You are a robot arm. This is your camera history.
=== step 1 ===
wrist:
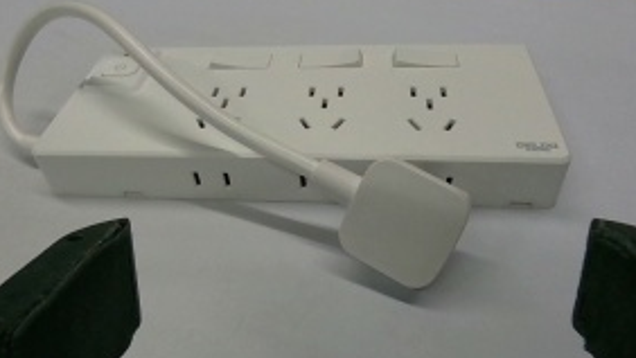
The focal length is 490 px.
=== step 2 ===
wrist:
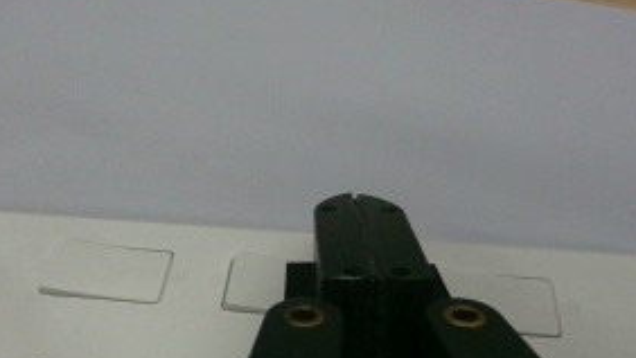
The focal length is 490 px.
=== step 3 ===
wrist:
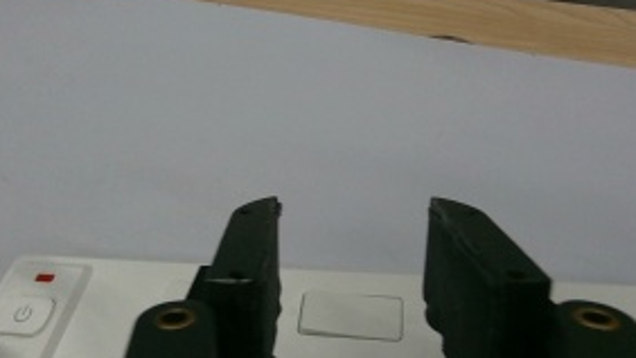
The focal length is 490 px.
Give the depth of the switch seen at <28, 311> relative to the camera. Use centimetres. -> 15.0 centimetres
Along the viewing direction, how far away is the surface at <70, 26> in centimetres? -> 33.8 centimetres
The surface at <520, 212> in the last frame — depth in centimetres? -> 19.2 centimetres
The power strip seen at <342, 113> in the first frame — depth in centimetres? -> 20.5 centimetres
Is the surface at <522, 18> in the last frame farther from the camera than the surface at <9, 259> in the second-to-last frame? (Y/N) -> Y
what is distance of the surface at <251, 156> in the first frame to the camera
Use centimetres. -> 19.0 centimetres
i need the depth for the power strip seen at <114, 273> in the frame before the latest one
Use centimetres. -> 11.4 centimetres
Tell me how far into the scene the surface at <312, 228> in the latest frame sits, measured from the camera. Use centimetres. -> 19.6 centimetres
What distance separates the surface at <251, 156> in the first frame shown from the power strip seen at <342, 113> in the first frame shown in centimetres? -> 4.3 centimetres
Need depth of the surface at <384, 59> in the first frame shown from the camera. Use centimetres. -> 23.5 centimetres
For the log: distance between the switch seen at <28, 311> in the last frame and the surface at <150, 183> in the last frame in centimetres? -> 8.5 centimetres
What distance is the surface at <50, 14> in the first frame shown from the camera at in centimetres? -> 21.6 centimetres
